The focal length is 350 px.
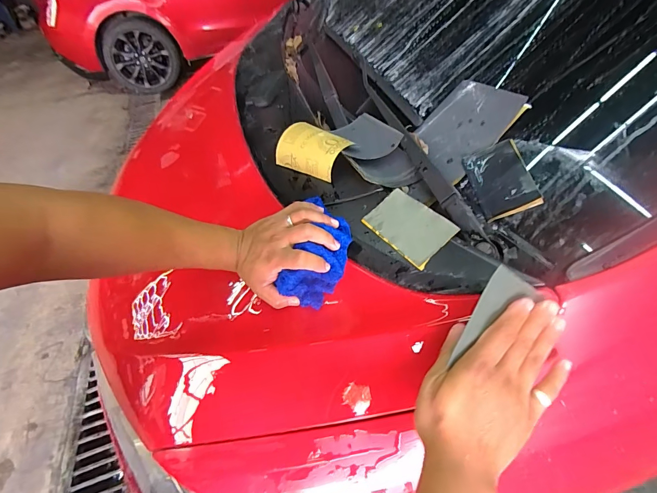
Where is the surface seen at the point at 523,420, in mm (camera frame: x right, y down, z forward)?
(177, 158, 317)

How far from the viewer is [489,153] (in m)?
0.507

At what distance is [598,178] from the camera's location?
41.9 centimetres

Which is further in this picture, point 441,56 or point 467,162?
point 441,56

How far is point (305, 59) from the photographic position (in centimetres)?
104.5

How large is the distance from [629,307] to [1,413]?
2107 millimetres

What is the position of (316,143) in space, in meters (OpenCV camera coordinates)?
(-0.020, -0.172, 0.584)

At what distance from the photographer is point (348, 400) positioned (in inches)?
16.56

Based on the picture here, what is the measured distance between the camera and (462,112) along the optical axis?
0.560 meters

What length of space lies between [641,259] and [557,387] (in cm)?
14.8

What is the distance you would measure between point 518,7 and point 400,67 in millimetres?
219

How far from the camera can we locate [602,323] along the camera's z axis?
1.168ft

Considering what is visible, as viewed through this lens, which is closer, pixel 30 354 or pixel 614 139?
pixel 614 139

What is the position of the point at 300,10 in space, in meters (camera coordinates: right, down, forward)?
(-0.103, -0.868, 1.289)

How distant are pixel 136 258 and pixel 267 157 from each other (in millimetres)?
358

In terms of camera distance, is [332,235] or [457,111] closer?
[332,235]

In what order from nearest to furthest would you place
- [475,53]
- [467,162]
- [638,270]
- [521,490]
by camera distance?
[638,270] → [521,490] → [467,162] → [475,53]

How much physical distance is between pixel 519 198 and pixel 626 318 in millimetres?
177

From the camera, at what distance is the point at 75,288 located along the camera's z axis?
1859 millimetres

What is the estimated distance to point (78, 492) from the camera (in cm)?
124.4

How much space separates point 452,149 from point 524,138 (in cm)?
9.9

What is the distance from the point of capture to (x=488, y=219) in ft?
1.536

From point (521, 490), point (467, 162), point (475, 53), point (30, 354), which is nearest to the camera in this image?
point (521, 490)
